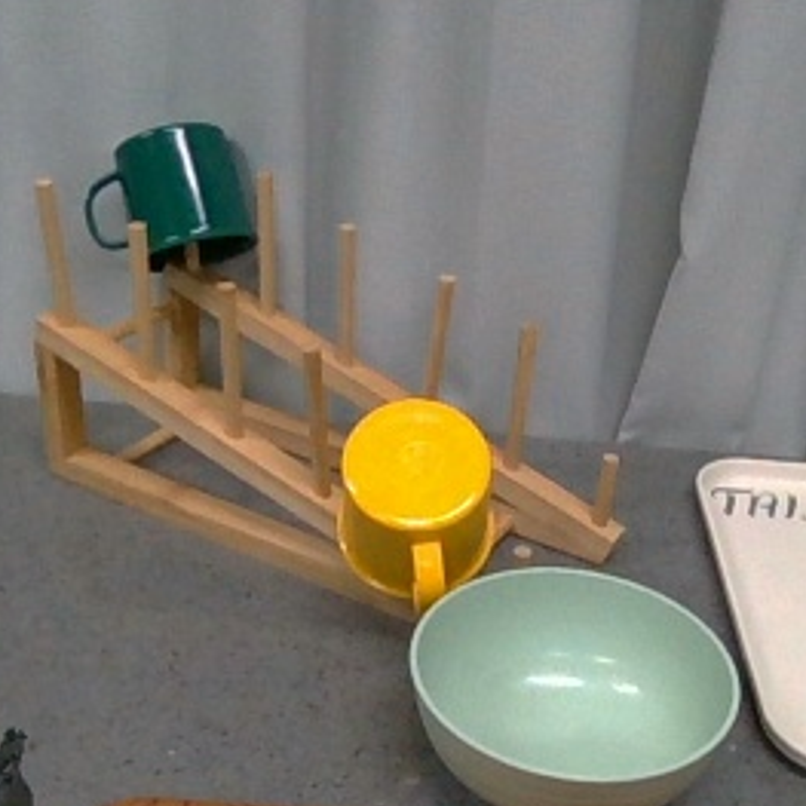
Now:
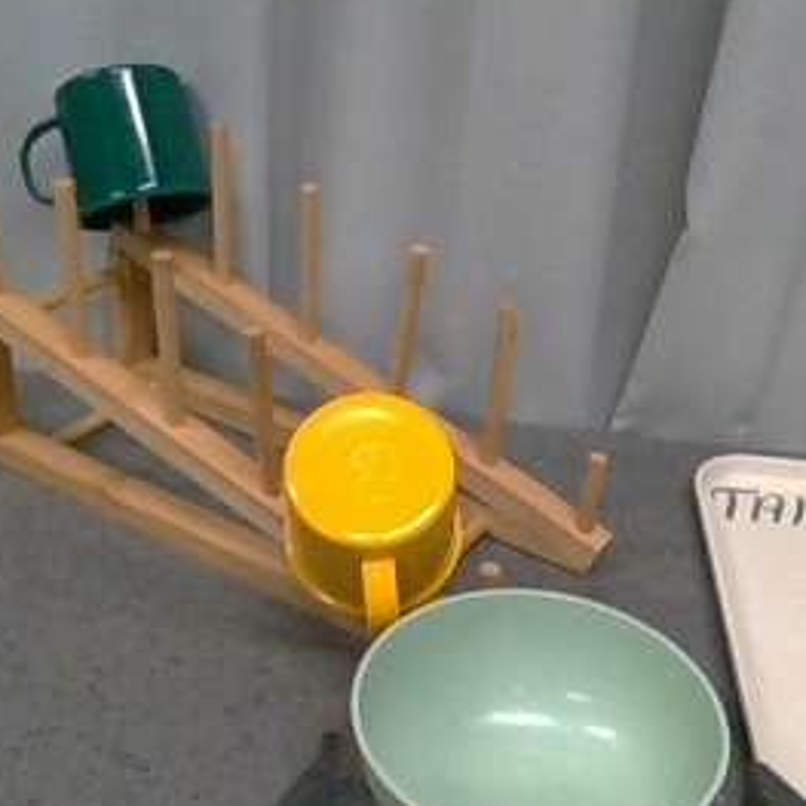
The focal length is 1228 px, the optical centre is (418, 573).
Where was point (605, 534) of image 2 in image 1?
[618, 528]
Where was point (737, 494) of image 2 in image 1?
[734, 494]
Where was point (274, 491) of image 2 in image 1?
[326, 493]
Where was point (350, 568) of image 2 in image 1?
[402, 552]
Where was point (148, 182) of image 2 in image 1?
[200, 226]
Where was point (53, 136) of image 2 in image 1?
[114, 188]
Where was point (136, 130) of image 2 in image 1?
[188, 181]
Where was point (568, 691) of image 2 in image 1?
[596, 654]
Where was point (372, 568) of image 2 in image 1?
[421, 550]
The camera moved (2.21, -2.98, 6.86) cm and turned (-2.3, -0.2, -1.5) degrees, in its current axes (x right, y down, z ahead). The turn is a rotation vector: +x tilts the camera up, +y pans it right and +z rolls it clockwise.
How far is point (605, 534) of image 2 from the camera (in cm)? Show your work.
Same point in image 1: (618, 528)
Lens distortion: small
Without the rotation = (618, 528) rotated by (2.3, 0.2, 1.5) degrees = (625, 484)
Disparity in y = 484 - 534 = -50 px
Pixels from centre = 484 - 573 = -89 px
Depth = (focal length * move down - pixels from centre * move ahead) / disparity = (1228 * (-2.98) - (-89) * 6.86) / (-50) = (-3659.44 - (-610.54)) / (-50) = -3048.9 / (-50) = 61.0 cm
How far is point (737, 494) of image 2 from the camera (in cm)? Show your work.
Same point in image 1: (734, 494)
Lens distortion: small
Without the rotation = (734, 494) rotated by (2.3, 0.2, 1.5) degrees = (742, 453)
Disparity in y = 453 - 494 = -41 px
Pixels from centre = 453 - 573 = -120 px
Depth = (focal length * move down - pixels from centre * move ahead) / disparity = (1228 * (-2.98) - (-120) * 6.86) / (-41) = (-3659.44 - (-823.2)) / (-41) = -2836.24 / (-41) = 69.2 cm
